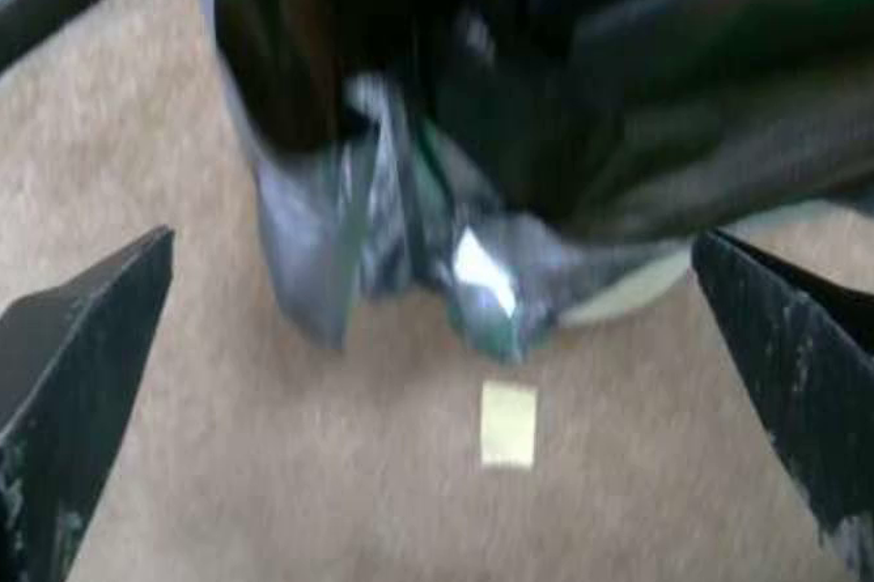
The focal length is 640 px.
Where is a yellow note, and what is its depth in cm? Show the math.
Position in the image: (509, 424)
Opposite edges: (479, 424), (536, 427)
Size in pixels = √((536 − 479)² + (427 − 424)²) = 57 px
Physical size ≈ 3.7 cm
Depth = focal length × physical size / size in pixels = 640 × 3.7 / 57 = 41.5 cm
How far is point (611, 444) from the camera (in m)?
0.409
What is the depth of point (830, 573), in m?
0.363
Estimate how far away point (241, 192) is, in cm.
53.3
